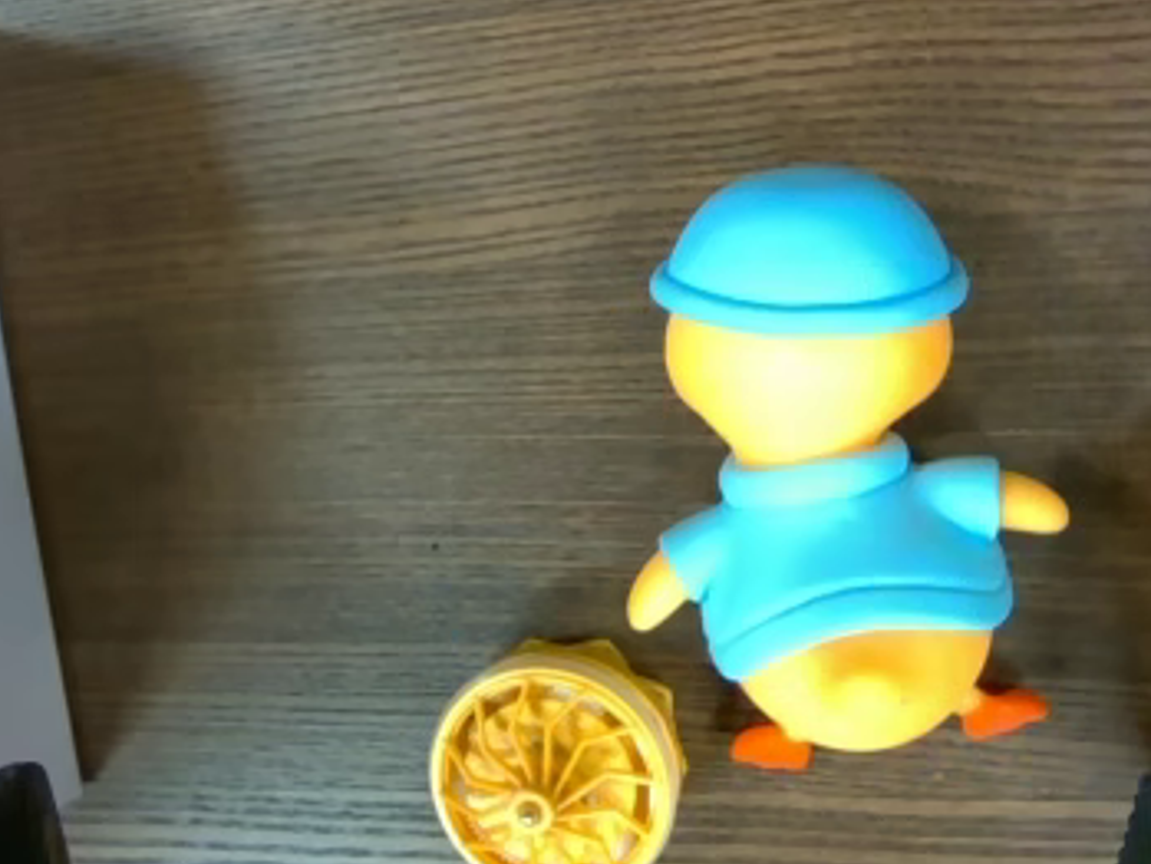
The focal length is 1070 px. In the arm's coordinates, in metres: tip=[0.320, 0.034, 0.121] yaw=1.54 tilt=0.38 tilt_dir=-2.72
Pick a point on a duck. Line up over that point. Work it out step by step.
Duck: at (842, 575)
Spot straight below the gripper: (700, 575)
Gap right in the image ≈ 0.024 m
Gap up in the image ≈ 0.004 m
Image right, in the arm's axes = (cos(yaw), sin(yaw)) = (cos(1.54), sin(1.54)) = (0.031, 1.000)
Image up, in the arm's axes = (-sin(yaw), cos(yaw)) = (-1.000, 0.031)
Move = gap right * image right + gap up * image up = 0.024 * (0.031, 1.000) + 0.004 * (-1.000, 0.031) = (-0.003, 0.024) m
Goal = tip + move = (0.320, 0.034) + (-0.003, 0.024) = (0.317, 0.058) m
Length of the move = sqrt((-0.003)^2 + 0.024^2) = 0.024 m
Already lined up (within 0.02 m)? 0.024 >= 0.02, so no
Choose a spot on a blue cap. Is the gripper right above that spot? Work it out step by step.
Blue cap: at (812, 252)
Spot straight below the gripper: (700, 575)
Gap right in the image ≈ 0.018 m
Gap up in the image ≈ 0.057 m
Image right, in the arm's axes = (cos(yaw), sin(yaw)) = (cos(1.54), sin(1.54)) = (0.031, 1.000)
Image up, in the arm's axes = (-sin(yaw), cos(yaw)) = (-1.000, 0.031)
Move = gap right * image right + gap up * image up = 0.018 * (0.031, 1.000) + 0.057 * (-1.000, 0.031) = (-0.056, 0.020) m
Goal = tip + move = (0.320, 0.034) + (-0.056, 0.020) = (0.264, 0.054) m
Length of the move = sqrt((-0.056)^2 + 0.020^2) = 0.059 m
Lined up (within 0.02 m)? 0.059 >= 0.02, so no
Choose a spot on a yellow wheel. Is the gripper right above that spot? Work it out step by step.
Yellow wheel: at (555, 743)
Spot straight below the gripper: (700, 575)
Gap right in the image ≈ -0.030 m
Gap up in the image ≈ -0.037 m
Image right, in the arm's axes = (cos(yaw), sin(yaw)) = (cos(1.54), sin(1.54)) = (0.031, 1.000)
Image up, in the arm's axes = (-sin(yaw), cos(yaw)) = (-1.000, 0.031)
Move = gap right * image right + gap up * image up = -0.030 * (0.031, 1.000) + (-0.037) * (-1.000, 0.031) = (0.036, -0.031) m
Goal = tip + move = (0.320, 0.034) + (0.036, -0.031) = (0.356, 0.003) m
Length of the move = sqrt(0.036^2 + (-0.031)^2) = 0.048 m
Lined up (within 0.02 m)? 0.048 >= 0.02, so no
